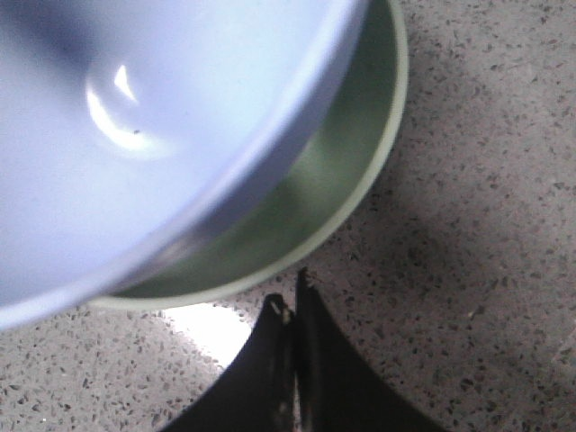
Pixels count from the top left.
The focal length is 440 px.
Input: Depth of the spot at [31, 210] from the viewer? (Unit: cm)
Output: Approx. 12.5cm.
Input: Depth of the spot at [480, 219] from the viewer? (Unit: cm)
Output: Approx. 16.3cm.
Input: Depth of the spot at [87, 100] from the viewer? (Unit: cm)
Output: Approx. 15.3cm.
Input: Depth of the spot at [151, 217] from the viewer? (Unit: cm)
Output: Approx. 12.7cm.
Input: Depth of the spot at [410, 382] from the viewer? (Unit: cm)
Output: Approx. 15.3cm.
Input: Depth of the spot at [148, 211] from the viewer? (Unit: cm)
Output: Approx. 13.0cm.
